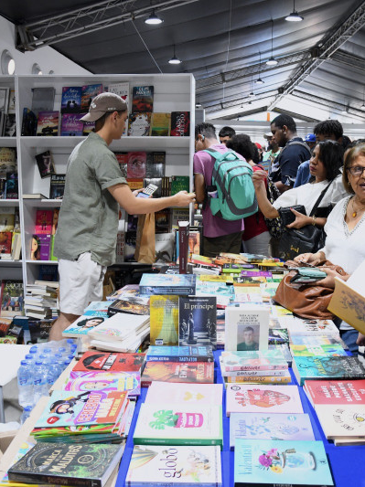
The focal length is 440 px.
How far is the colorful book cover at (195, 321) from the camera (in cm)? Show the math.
Opposite edges: (197, 296), (197, 345)
Actual size ≈ 18.5 cm
Apparent size = 345 - 296 = 49 px
Distance from the camera = focal length × actual size / apparent size = 440 × 18.5 / 49 = 166.1 cm
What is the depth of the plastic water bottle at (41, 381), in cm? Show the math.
Opposite edges: (36, 362), (37, 403)
Actual size ≈ 16.0 cm
Apparent size = √((37 - 36)² + (403 - 362)²) = 41 px
Distance from the camera = focal length × actual size / apparent size = 440 × 16.0 / 41 = 171.7 cm
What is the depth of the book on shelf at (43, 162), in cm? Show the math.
Opposite edges: (42, 152), (49, 176)
Actual size ≈ 23.7 cm
Apparent size = √((49 - 42)² + (176 - 152)²) = 25 px
Distance from the camera = focal length × actual size / apparent size = 440 × 23.7 / 25 = 417.1 cm
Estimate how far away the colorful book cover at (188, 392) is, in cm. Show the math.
Opposite edges: (146, 392), (223, 393)
Actual size ≈ 22.7 cm
Apparent size = √((223 - 146)² + (393 - 392)²) = 77 px
Distance from the camera = focal length × actual size / apparent size = 440 × 22.7 / 77 = 129.7 cm
